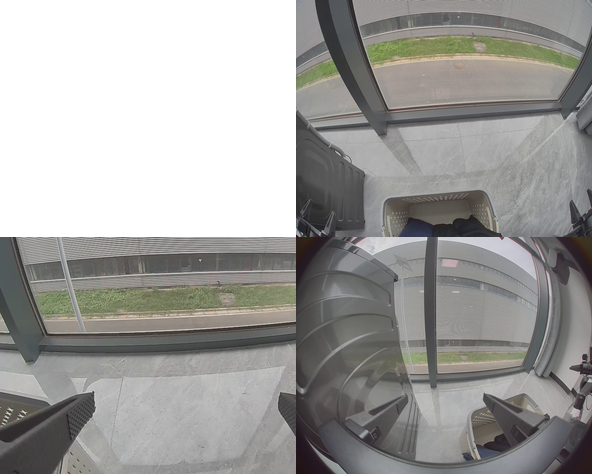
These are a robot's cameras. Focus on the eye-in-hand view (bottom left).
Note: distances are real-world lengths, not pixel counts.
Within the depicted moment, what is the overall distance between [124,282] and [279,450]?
0.847 m

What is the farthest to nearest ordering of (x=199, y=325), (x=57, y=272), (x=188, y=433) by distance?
1. (x=199, y=325)
2. (x=57, y=272)
3. (x=188, y=433)

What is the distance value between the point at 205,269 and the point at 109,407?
662mm

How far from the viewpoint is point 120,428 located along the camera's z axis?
700 mm

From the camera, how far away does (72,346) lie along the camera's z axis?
981 millimetres

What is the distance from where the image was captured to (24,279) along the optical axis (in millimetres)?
820

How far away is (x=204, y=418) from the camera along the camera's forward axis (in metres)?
0.686

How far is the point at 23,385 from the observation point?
34.32 inches

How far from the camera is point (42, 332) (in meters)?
1.020

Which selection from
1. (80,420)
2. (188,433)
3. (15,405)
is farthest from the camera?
(188,433)

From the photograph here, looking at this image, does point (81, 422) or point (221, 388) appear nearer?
point (81, 422)

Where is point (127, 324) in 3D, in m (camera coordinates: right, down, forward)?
(-0.100, -0.149, 0.960)

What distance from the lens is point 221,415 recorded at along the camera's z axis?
2.238 ft

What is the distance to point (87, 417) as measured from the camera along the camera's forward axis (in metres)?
0.119

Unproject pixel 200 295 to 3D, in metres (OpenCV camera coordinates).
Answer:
(0.232, -0.259, 0.823)

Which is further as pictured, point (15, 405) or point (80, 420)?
point (15, 405)

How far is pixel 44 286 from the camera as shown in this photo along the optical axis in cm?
85.2

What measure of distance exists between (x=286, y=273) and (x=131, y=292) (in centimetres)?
72.2

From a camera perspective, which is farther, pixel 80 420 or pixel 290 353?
pixel 290 353

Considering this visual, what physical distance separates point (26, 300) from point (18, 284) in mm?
87

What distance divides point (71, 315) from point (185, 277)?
58.4 centimetres

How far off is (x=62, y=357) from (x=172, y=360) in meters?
0.543

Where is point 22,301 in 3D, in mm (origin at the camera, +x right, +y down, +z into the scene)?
(-590, -212, 836)
